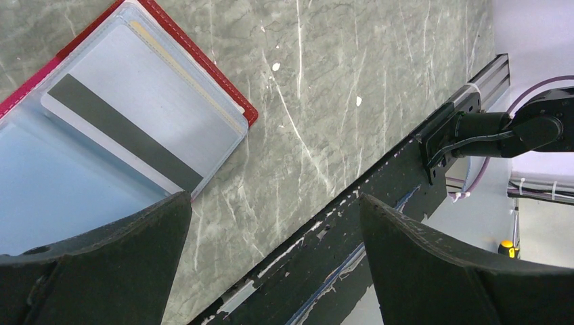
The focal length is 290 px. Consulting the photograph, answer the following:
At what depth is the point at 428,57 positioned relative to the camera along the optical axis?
38.1 centimetres

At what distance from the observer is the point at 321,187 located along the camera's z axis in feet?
0.893

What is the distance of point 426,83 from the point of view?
0.383 metres

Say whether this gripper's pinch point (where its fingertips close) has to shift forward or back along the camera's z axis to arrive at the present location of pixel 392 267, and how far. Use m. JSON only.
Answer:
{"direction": "back", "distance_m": 0.046}

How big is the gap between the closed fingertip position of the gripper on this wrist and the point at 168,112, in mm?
77

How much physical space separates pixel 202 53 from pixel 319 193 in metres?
0.155

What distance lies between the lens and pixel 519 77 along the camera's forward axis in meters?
0.592

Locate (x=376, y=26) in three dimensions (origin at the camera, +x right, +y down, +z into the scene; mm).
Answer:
(95, -145, 306)

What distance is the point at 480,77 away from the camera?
50.1cm

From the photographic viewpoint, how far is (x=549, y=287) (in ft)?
0.148

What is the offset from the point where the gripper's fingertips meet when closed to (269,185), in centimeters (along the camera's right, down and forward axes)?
(-0.8, -0.1, 8.5)

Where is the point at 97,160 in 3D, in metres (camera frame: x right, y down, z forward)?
(-0.097, -0.002, 0.150)

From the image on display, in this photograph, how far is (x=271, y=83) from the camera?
228mm

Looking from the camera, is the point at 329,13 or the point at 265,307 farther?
the point at 329,13

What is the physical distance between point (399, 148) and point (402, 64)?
0.326 feet

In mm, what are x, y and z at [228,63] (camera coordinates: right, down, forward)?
(-40, -70, 203)

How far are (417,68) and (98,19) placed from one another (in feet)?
1.126

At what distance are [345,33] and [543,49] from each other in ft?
1.678

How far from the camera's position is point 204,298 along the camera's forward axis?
0.679 ft

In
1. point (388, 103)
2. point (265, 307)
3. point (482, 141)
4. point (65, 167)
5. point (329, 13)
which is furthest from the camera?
point (482, 141)

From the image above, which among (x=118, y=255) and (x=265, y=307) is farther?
(x=265, y=307)

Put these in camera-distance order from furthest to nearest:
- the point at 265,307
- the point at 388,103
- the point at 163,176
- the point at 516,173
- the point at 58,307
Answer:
the point at 516,173, the point at 388,103, the point at 265,307, the point at 163,176, the point at 58,307

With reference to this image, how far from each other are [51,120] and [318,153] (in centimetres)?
19.1

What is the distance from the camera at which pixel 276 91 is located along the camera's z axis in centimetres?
23.1

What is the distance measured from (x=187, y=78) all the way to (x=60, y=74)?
59 mm

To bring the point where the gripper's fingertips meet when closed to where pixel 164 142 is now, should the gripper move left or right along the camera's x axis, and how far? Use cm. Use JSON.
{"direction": "left", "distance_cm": 6.3}
